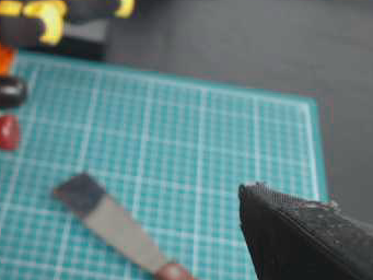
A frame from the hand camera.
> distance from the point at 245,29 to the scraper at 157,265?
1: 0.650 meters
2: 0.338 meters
2
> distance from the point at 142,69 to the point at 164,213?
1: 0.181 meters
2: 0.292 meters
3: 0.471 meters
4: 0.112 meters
1
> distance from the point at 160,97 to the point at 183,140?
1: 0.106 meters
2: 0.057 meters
2
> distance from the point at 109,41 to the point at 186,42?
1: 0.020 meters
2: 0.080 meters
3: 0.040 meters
2
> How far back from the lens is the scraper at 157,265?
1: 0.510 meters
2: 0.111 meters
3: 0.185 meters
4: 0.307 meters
1
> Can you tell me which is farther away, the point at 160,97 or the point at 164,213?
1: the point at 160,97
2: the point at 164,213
1
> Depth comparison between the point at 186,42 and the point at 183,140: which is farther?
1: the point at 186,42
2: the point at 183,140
1
